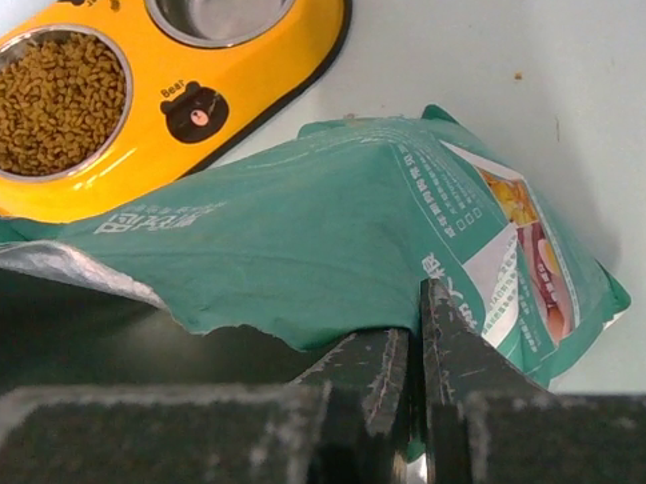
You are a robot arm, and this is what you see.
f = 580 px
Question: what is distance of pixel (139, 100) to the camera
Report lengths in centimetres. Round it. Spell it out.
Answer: Forty-nine centimetres.

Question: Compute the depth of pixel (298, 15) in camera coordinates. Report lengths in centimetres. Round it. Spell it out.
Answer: Forty-nine centimetres.

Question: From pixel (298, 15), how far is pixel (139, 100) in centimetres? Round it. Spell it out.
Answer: Fifteen centimetres.

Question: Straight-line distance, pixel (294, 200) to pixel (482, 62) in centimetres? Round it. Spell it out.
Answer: Forty centimetres.

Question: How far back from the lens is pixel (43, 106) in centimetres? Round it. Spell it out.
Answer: Fifty centimetres.

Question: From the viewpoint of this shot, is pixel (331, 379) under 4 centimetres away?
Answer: Nope.

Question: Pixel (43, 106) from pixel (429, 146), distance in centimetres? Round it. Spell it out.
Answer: Forty-two centimetres.

